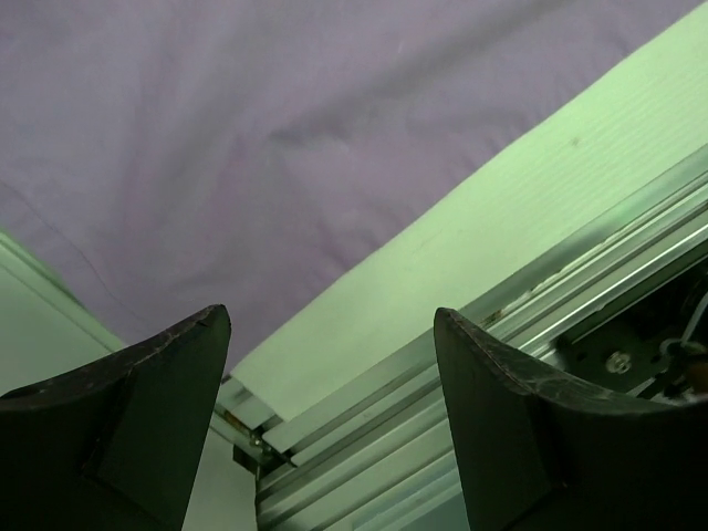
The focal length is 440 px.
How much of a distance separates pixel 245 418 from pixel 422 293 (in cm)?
14.2

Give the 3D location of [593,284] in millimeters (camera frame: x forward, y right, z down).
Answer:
(265, 153, 9)

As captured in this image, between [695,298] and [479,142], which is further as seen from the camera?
[695,298]

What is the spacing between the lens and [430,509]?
32.4cm

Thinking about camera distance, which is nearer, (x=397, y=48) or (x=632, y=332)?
(x=397, y=48)

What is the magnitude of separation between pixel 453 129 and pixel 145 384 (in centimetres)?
16.6

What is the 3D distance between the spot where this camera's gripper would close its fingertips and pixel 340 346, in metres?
0.096

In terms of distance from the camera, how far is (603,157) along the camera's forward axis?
218mm

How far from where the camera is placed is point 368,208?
0.685 feet

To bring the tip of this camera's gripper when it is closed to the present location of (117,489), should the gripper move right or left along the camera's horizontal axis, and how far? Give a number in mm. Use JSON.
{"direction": "left", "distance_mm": 38}

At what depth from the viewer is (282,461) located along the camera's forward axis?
304mm

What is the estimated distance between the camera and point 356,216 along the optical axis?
0.210m

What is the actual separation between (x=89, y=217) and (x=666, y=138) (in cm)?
28.2

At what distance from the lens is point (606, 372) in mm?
280

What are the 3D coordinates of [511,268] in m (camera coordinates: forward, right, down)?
(0.238, 0.091, -0.001)

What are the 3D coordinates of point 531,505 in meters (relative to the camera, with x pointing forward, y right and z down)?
(0.074, 0.032, 0.040)

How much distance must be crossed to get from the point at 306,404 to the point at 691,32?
0.879 ft

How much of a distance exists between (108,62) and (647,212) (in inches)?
11.43

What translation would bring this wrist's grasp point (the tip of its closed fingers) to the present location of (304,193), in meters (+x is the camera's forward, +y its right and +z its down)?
(0.051, -0.013, -0.052)

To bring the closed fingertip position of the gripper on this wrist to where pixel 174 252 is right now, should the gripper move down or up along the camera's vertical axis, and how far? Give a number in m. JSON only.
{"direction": "up", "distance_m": 0.025}

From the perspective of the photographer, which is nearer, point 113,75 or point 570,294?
point 113,75

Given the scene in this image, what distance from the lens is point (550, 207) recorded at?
0.739 feet

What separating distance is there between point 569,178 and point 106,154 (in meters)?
0.217

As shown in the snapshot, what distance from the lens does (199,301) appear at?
8.51 inches

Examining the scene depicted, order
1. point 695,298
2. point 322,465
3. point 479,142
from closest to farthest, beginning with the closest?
point 479,142
point 695,298
point 322,465

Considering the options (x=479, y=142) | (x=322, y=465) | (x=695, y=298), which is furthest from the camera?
(x=322, y=465)

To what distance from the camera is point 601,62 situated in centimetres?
19.6
